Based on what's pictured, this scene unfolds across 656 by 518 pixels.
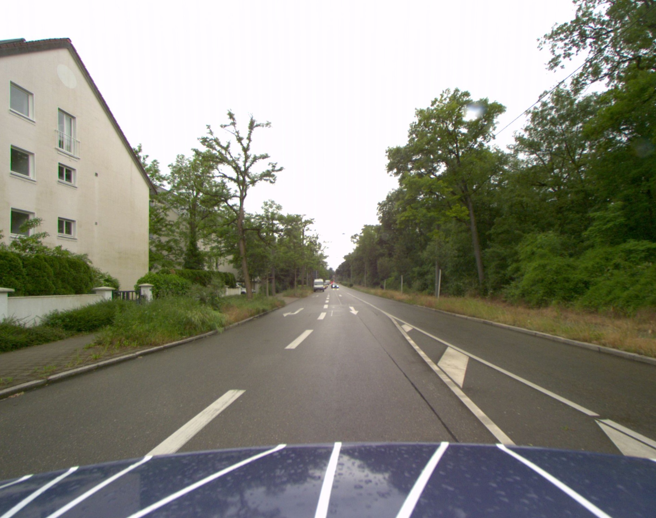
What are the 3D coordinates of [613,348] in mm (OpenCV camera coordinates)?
(6694, 2091, 6972)

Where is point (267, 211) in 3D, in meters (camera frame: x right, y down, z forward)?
(-3.36, -2.62, 18.24)

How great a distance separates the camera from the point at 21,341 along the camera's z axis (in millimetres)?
7761

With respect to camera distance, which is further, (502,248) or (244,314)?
(502,248)

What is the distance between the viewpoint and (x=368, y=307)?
20.3 m

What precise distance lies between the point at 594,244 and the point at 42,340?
27676mm

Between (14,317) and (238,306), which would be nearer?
(14,317)

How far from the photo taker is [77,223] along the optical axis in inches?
667

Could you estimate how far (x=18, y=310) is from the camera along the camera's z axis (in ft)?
29.0

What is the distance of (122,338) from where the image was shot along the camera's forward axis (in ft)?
25.8

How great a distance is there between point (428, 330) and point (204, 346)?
7163 millimetres

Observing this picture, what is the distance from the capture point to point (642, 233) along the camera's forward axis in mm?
19160

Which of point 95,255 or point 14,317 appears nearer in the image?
point 14,317

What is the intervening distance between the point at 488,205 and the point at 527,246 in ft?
61.8

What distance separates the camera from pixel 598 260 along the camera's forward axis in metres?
15.9

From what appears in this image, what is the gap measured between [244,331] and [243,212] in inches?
379

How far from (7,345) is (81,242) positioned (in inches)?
449

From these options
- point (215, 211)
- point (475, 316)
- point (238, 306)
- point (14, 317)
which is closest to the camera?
point (14, 317)

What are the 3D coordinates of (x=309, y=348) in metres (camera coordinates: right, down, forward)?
(-0.44, 2.31, 7.98)

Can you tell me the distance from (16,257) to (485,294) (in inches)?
1126

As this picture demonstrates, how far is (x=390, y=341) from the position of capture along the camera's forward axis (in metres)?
8.56

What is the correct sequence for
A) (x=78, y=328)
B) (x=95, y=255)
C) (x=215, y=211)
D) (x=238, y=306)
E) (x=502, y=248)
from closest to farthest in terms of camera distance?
(x=78, y=328) → (x=238, y=306) → (x=95, y=255) → (x=502, y=248) → (x=215, y=211)

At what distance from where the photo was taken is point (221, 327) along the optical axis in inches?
427
